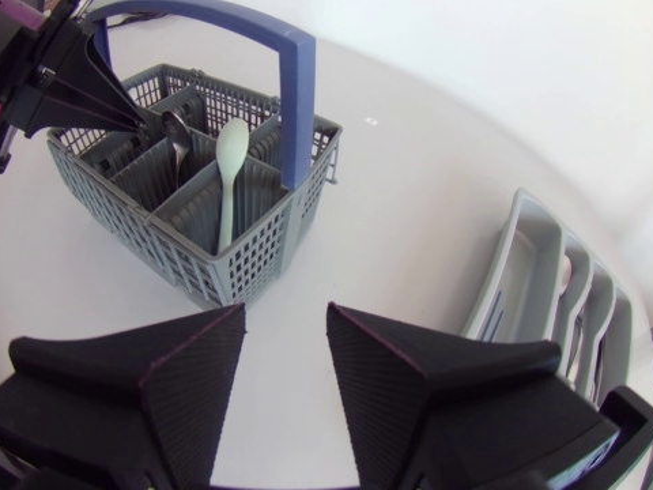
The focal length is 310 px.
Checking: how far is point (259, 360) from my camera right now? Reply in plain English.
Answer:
In camera coordinates, point (259, 360) has a depth of 235 millimeters.
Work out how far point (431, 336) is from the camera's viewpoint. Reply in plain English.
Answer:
The camera sees point (431, 336) at a depth of 62 millimeters.
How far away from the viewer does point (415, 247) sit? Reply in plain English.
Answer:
Point (415, 247) has a depth from the camera of 332 millimeters.
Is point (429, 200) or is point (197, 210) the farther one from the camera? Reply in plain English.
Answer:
Seen from the camera, of point (429, 200) and point (197, 210) the further one is point (429, 200).
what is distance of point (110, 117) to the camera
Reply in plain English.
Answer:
In this image, the depth of point (110, 117) is roughly 150 millimeters.
